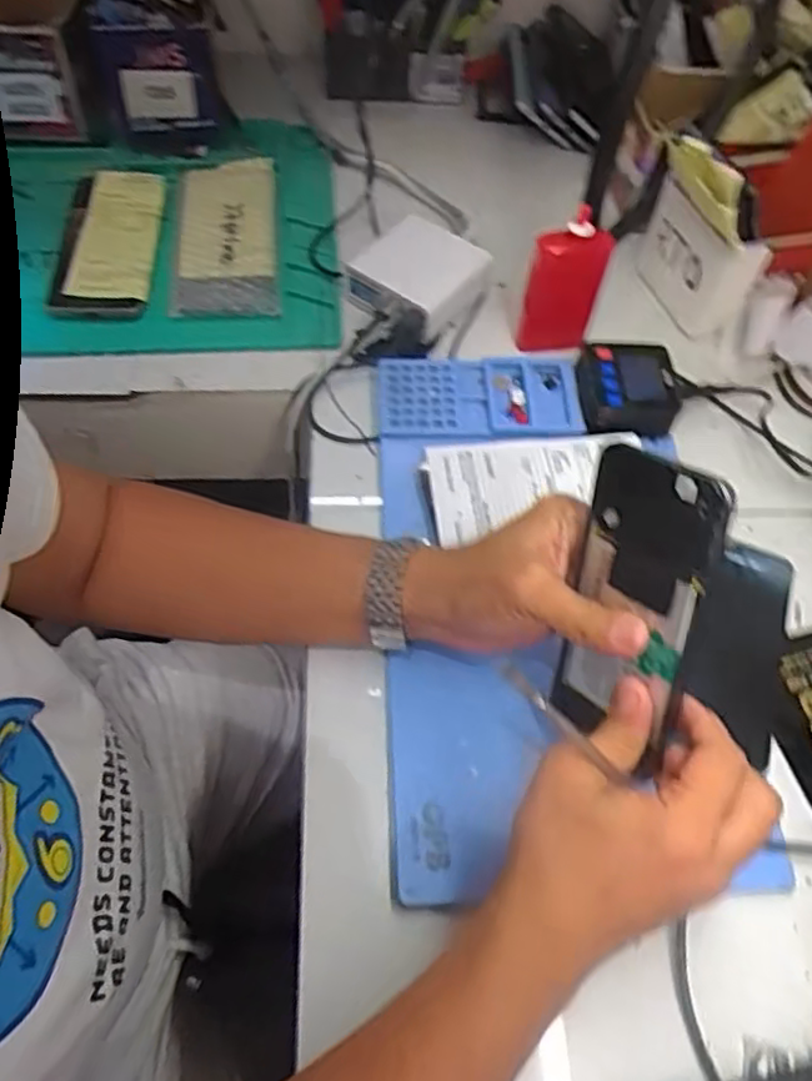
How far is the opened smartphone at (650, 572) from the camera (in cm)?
38.7
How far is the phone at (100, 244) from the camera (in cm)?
65.8
